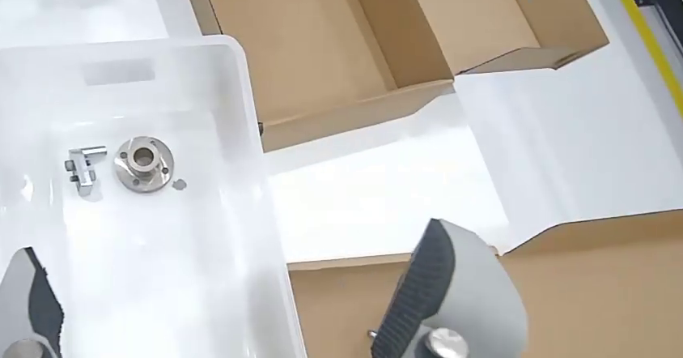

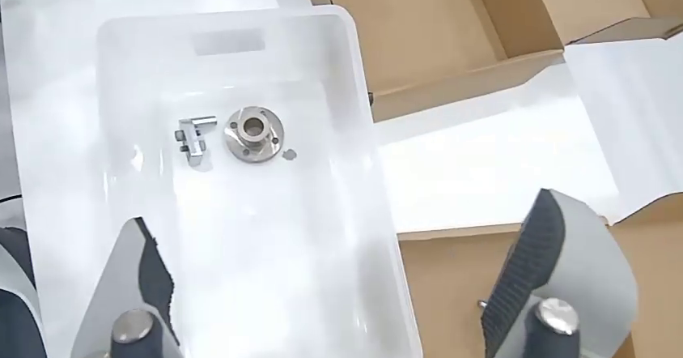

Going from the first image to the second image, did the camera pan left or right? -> Left.
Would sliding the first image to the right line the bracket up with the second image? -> Yes.
